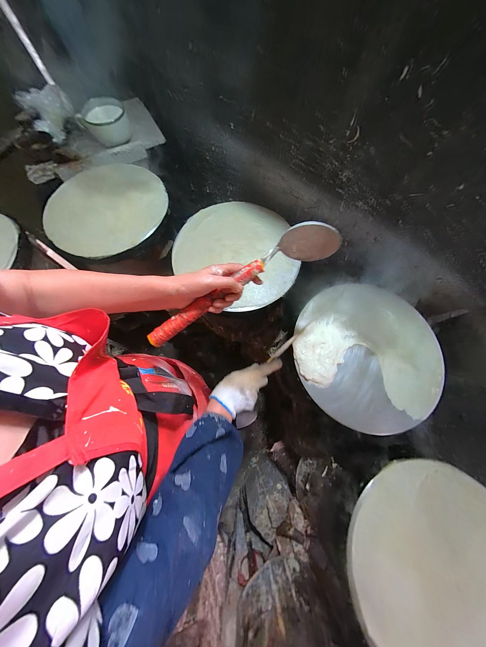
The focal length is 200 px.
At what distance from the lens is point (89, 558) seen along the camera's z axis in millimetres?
149

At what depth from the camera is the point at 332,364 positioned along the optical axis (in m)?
0.510

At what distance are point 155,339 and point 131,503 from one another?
210 millimetres

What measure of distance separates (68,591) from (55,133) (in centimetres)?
117.1

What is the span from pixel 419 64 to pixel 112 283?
2.119 feet

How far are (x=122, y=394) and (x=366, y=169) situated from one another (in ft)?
2.367

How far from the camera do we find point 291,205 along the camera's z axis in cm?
76.0

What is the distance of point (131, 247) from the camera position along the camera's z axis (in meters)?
0.625

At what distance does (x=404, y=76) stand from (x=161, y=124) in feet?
2.791

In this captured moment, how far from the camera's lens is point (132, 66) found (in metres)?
0.714

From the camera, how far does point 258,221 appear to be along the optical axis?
0.663m

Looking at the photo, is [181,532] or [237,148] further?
[237,148]

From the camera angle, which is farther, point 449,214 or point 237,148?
point 237,148

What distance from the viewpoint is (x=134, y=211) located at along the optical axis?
65.6 cm

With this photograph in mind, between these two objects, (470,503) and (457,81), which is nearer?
(457,81)

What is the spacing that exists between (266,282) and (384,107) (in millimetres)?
439

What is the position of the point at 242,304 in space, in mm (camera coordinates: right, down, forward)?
(-1, -53, 580)

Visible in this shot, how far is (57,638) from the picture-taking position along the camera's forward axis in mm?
119

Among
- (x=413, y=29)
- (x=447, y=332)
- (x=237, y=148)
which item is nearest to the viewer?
(x=413, y=29)

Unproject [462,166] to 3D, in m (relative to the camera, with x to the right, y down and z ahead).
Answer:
(0.439, -0.315, 0.410)

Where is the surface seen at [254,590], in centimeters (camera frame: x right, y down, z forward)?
(3.7, 84.2, 64.5)

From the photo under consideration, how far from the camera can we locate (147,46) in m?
0.639

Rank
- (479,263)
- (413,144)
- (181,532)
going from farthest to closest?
1. (479,263)
2. (413,144)
3. (181,532)
